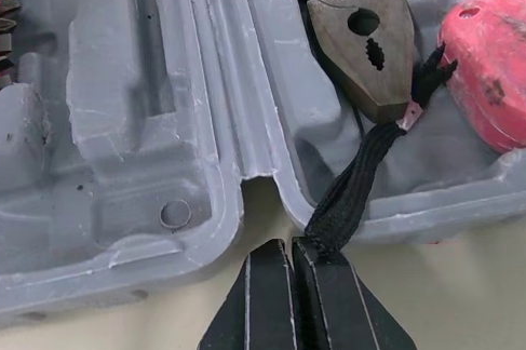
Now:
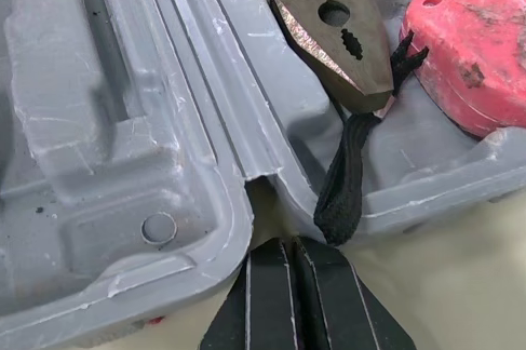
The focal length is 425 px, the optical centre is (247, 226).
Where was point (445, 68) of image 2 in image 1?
[471, 82]
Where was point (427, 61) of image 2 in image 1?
[456, 73]
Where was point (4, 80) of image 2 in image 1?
[64, 75]
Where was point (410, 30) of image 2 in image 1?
[443, 41]
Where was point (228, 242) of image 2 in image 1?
[215, 233]
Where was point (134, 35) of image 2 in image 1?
[173, 38]
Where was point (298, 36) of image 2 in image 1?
[324, 44]
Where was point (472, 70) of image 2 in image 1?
[493, 87]
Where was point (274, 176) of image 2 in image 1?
[272, 177]
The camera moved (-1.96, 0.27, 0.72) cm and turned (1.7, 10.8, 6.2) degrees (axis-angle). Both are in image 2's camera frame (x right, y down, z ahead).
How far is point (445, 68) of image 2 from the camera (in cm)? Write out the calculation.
Same point in image 1: (471, 82)
Lens distortion: small
Corrected for the turn = (471, 82) rotated by (-1.7, -10.8, -6.2) degrees = (361, 88)
Disparity in x = 361 - 445 = -84 px
Pixels from centre = 361 - 247 = 114 px
Depth = (focal length * move right - pixels from centre * move ahead) / disparity = (425 * (-1.96) - 114 * 0.72) / (-84) = (-833 - 82.08) / (-84) = -915.08 / (-84) = 10.9 cm
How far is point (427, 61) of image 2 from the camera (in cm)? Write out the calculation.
Same point in image 1: (456, 73)
Lens distortion: small
Corrected for the turn = (456, 73) rotated by (-1.7, -10.8, -6.2) degrees = (347, 81)
Disparity in x = 347 - 427 = -80 px
Pixels from centre = 347 - 247 = 100 px
Depth = (focal length * move right - pixels from centre * move ahead) / disparity = (425 * (-1.96) - 100 * 0.72) / (-80) = (-833 - 72) / (-80) = -905 / (-80) = 11.3 cm
